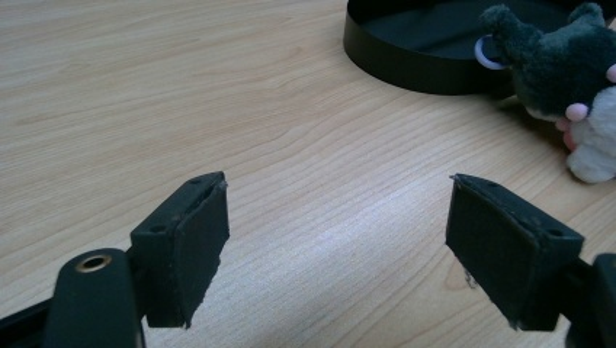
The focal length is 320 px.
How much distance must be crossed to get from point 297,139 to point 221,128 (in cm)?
5.1

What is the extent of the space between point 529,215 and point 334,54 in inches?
9.43

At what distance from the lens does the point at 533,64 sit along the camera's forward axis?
0.19m

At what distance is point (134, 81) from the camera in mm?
242

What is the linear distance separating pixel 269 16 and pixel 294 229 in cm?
25.5

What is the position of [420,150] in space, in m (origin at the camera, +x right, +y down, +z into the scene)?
(0.073, -0.016, 0.204)

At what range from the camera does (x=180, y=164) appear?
18.8 centimetres

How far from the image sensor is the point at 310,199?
175 mm

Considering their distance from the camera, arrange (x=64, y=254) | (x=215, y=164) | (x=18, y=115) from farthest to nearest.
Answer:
(x=18, y=115) → (x=215, y=164) → (x=64, y=254)

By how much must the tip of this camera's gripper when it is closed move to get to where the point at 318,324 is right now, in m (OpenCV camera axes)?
(-0.005, 0.056, 0.019)

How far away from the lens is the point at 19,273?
0.14 m

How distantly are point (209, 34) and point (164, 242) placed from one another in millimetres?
280

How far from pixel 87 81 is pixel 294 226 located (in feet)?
0.67

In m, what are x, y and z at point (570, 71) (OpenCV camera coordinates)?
(0.151, -0.059, 0.181)

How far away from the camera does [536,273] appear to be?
64mm

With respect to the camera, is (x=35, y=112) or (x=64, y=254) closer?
(x=64, y=254)

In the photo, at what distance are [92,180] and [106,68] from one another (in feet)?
0.40

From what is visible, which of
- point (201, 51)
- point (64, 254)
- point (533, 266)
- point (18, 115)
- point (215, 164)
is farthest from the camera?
point (201, 51)

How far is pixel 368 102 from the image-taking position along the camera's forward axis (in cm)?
23.5

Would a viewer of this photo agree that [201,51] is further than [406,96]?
Yes

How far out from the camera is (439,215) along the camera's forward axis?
0.559 ft

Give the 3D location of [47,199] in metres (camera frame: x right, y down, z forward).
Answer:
(-0.141, 0.014, 0.168)

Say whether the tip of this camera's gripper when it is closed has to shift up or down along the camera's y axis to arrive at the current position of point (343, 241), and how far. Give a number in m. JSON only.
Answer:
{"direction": "down", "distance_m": 0.026}

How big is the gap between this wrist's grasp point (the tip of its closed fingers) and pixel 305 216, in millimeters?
57

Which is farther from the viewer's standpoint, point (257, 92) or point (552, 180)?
point (257, 92)

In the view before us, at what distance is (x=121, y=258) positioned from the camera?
2.52 inches

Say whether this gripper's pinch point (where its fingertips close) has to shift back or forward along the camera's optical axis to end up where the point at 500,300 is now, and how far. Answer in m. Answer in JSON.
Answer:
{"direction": "back", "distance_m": 0.039}
